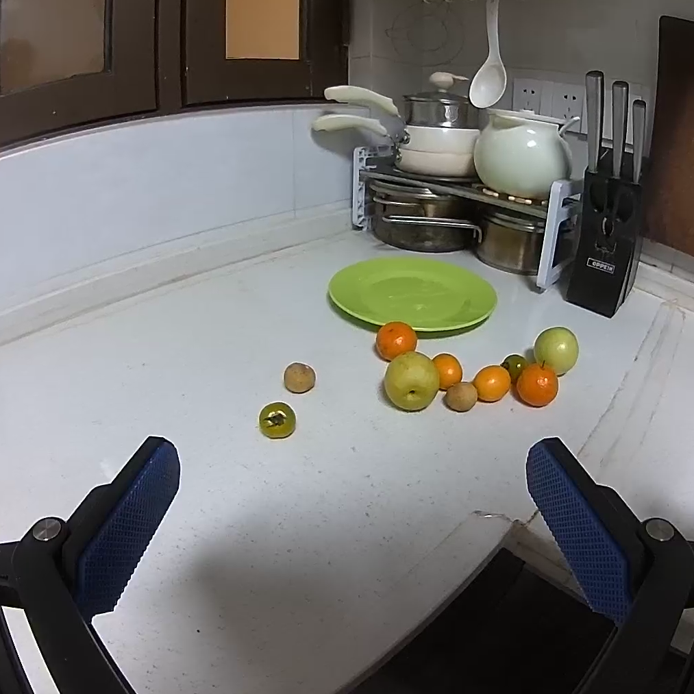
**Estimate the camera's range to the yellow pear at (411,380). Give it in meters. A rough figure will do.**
0.35 meters

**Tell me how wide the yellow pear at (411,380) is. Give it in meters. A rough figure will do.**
0.05 meters

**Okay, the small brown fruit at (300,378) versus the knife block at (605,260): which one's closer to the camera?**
the small brown fruit

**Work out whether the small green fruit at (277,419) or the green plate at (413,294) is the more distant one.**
the green plate

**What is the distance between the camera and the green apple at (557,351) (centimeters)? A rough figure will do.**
39 centimeters

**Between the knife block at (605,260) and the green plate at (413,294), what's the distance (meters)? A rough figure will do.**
0.28 meters

